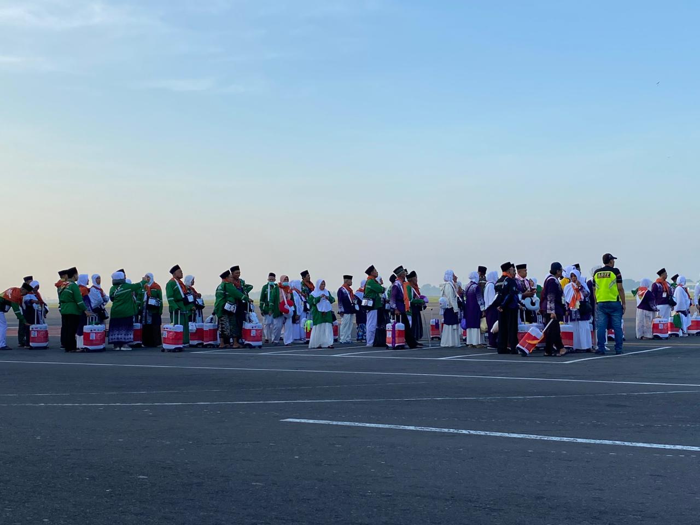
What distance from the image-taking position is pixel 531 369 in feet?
53.8

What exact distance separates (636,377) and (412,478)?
8.88m

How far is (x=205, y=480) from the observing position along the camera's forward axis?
21.3 ft

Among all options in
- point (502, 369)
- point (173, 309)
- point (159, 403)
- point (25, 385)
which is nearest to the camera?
point (159, 403)

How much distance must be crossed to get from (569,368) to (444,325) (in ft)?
25.7

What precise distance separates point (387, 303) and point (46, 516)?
20021mm

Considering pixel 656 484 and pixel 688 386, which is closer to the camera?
pixel 656 484

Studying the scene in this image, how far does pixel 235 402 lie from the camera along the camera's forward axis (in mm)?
11242

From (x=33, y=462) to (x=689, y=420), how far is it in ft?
21.1

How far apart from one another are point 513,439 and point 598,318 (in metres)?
12.5

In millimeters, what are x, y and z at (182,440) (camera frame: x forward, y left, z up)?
(8250, 1526, -1626)

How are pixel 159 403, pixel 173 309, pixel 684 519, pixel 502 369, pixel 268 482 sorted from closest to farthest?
pixel 684 519 < pixel 268 482 < pixel 159 403 < pixel 502 369 < pixel 173 309

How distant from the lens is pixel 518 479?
6.50m

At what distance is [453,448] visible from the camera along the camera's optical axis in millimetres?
7758

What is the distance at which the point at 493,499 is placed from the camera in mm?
5906

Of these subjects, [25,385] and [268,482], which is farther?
[25,385]

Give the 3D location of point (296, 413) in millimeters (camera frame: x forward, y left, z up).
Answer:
(10133, 598, -1690)

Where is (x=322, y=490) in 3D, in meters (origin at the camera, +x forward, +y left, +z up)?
(6.17, 0.18, -1.56)

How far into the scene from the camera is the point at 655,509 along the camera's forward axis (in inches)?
222

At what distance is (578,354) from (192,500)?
16.1m

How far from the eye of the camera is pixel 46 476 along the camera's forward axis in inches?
263

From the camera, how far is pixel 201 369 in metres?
17.1

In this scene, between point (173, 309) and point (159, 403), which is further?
point (173, 309)
